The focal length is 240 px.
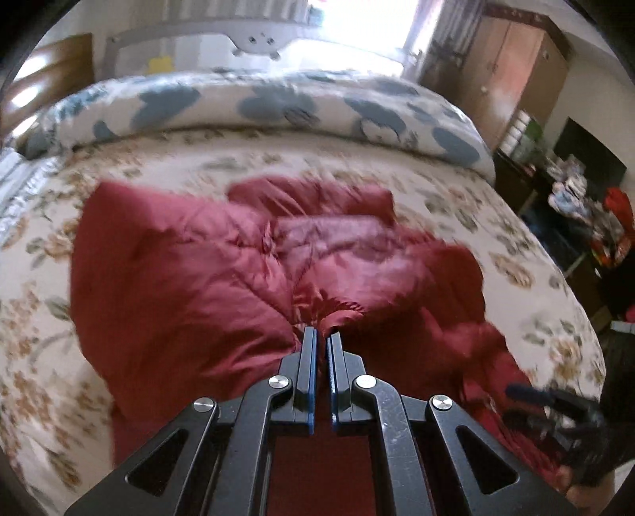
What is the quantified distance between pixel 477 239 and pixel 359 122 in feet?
1.450

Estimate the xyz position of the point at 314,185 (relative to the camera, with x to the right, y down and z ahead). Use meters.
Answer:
(-0.007, -0.115, 0.322)

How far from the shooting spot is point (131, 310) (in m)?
0.128

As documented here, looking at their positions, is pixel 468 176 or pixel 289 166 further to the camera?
pixel 468 176

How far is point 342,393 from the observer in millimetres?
76

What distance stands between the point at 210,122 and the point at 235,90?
107 mm

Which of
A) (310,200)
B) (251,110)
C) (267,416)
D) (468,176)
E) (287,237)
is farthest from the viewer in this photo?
(468,176)

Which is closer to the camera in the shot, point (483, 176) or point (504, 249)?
point (504, 249)

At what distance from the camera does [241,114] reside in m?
0.518

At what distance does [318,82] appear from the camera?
0.555 metres

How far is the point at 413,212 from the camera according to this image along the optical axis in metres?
0.452

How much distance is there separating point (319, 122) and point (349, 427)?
680 mm

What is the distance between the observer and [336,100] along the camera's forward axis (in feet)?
1.821

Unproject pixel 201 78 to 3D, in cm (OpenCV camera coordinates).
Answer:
(-31.7, -51.1, 44.8)

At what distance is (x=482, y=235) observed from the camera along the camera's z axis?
0.490 metres

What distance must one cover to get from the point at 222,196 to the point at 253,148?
187mm

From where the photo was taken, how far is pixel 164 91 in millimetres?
421
